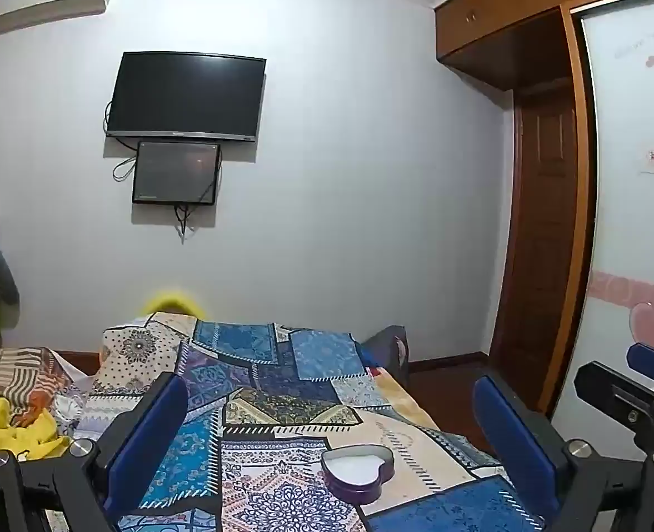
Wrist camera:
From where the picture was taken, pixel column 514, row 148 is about 207 cm away.
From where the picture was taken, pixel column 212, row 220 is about 156 cm away.
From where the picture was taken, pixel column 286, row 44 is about 153 cm away.
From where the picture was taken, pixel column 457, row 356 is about 226 cm away.
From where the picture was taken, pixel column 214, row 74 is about 138 cm away.
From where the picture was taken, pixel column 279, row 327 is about 111 cm away.
